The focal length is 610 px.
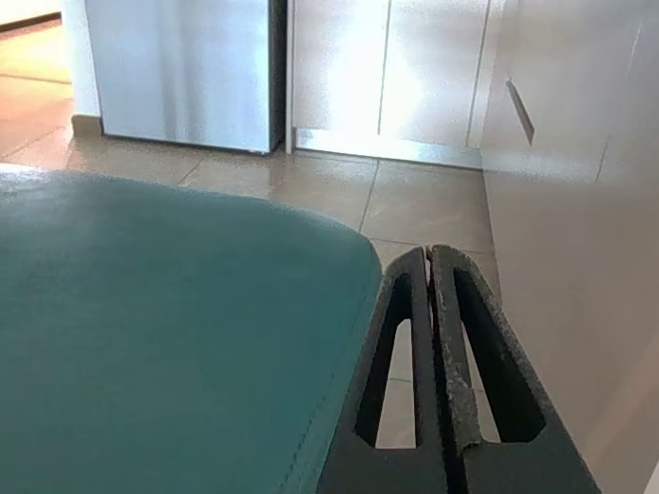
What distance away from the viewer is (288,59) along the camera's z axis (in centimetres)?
218.1

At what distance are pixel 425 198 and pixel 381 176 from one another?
0.20m

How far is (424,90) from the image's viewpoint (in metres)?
2.13

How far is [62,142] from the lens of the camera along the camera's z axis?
226.6 cm

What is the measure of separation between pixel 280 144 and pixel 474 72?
75.7 centimetres

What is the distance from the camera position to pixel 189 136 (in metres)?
2.32

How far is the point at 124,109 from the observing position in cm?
231.3

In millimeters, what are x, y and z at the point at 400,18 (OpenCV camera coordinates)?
(242, -760, 2045)

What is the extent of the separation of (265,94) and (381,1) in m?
0.50

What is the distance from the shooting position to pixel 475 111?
2127 mm

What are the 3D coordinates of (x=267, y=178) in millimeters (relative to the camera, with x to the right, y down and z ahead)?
(-203, -228, 2093)

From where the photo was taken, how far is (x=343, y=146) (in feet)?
7.61

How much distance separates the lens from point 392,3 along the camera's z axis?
203.0 centimetres

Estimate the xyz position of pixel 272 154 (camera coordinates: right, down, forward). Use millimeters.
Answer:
(-197, -334, 2252)

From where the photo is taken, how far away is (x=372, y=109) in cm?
221.0
